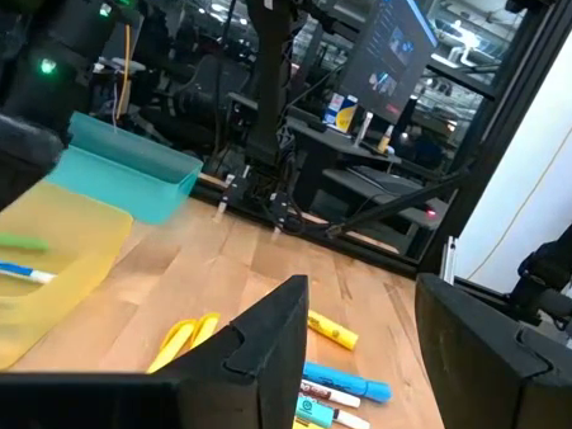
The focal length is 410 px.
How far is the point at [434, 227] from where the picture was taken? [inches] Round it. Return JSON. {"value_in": 31}
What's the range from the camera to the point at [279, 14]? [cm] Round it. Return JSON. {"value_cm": 55}
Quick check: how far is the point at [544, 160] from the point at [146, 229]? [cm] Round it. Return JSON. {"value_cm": 73}
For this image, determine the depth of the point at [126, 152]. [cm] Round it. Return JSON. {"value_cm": 72}
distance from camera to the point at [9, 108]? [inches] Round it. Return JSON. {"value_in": 11}
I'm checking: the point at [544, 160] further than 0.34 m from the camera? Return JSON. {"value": true}
